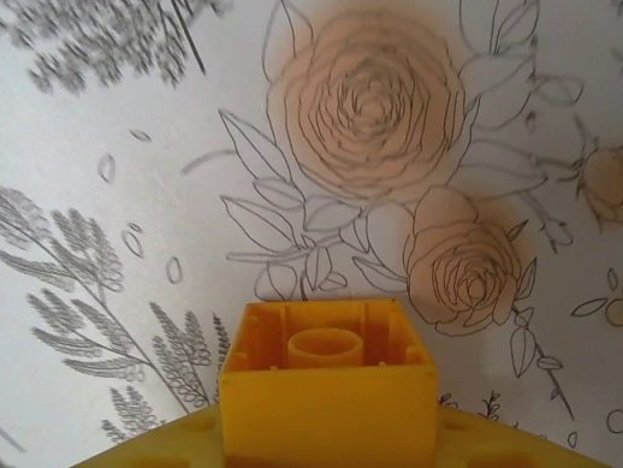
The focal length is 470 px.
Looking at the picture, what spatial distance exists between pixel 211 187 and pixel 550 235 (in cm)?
7.5

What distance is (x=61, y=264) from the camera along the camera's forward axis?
99 mm

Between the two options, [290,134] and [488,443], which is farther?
[290,134]

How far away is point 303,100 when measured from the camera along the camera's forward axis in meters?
0.097

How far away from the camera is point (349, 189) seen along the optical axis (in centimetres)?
10.0

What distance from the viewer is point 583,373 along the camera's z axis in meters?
0.108

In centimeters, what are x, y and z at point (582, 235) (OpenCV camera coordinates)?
(6.1, 0.0, 10.3)

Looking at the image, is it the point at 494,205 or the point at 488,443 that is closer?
the point at 488,443

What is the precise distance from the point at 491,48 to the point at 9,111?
98mm

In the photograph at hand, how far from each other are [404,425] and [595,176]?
0.238ft

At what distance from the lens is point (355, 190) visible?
100 mm

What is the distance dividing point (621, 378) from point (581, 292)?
2.5 centimetres

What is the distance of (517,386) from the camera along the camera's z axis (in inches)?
4.25

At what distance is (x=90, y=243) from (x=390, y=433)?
0.071 m

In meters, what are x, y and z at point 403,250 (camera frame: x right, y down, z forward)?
(0.020, 0.004, 0.102)

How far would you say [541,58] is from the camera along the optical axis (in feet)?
0.319

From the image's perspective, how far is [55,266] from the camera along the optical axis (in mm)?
99

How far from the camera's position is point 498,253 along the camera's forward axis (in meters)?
0.103

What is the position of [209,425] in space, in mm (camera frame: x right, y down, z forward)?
(-18, 33, 80)

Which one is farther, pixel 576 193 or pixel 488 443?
pixel 576 193

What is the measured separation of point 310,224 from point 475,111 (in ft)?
0.138
